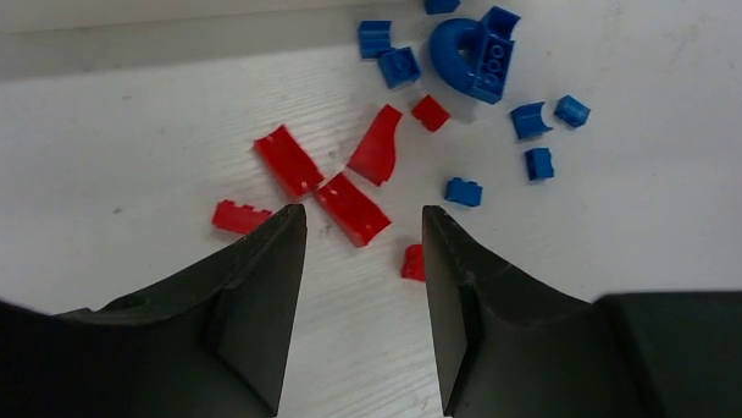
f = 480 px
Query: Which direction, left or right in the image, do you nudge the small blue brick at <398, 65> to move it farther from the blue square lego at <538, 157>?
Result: left
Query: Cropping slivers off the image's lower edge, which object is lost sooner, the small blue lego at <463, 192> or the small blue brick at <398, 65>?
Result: the small blue lego
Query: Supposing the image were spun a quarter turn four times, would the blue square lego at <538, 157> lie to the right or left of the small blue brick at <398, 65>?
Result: right
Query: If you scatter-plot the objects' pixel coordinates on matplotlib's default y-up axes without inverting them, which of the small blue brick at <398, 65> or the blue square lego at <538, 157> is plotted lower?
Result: the small blue brick
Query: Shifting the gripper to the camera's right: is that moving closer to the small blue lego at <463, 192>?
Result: yes
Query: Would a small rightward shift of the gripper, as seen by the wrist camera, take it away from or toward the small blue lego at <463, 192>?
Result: toward
